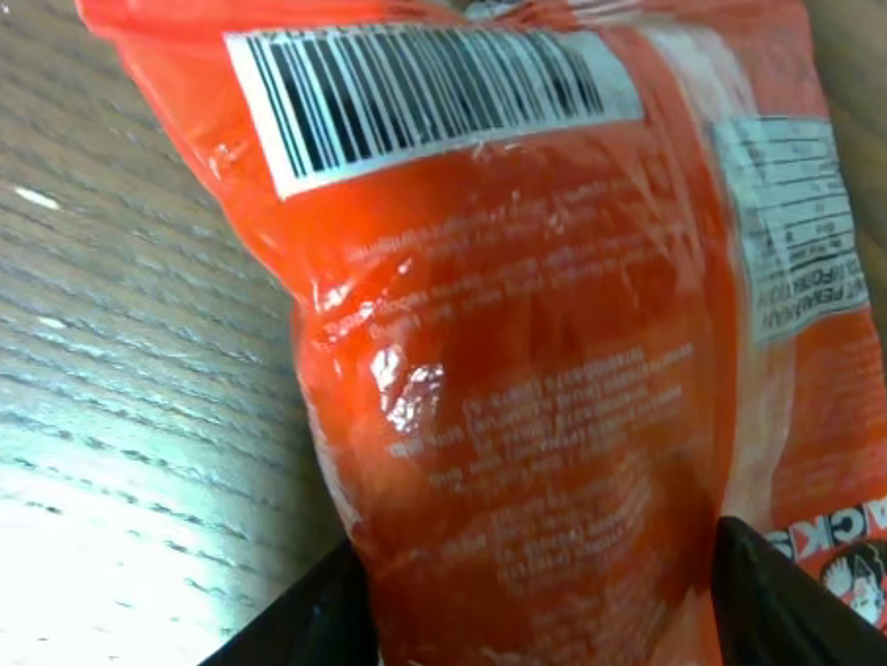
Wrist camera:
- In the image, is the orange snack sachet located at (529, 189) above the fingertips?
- yes
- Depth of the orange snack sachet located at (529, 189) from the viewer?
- approximately 7.4 cm
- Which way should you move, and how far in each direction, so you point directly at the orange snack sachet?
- right: 0.0 cm; up: 5.7 cm
